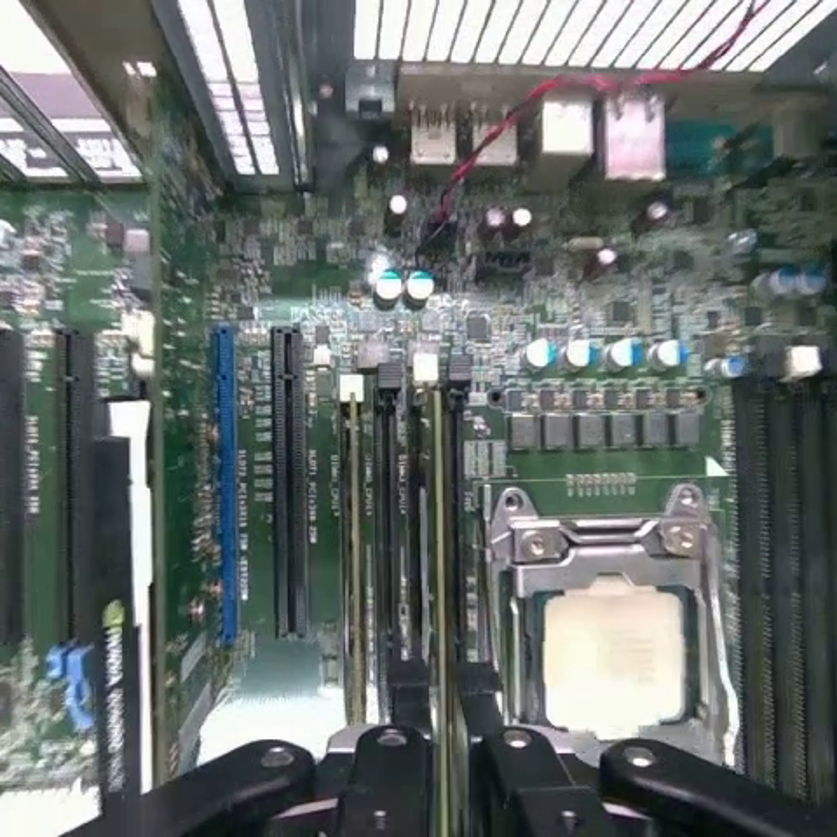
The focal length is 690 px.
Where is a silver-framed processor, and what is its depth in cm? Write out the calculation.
Pixel: (605, 651)
Endpoints: (488, 628), (723, 623)
Size in the image = √((723 - 488)² + (628 - 623)²) = 235 px
True size ≈ 7.4 cm
Distance from the camera = focal length × true size / size in the image = 690 × 7.4 / 235 = 21.7 cm
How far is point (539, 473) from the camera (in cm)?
21.2
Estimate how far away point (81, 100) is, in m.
0.154
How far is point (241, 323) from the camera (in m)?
0.207
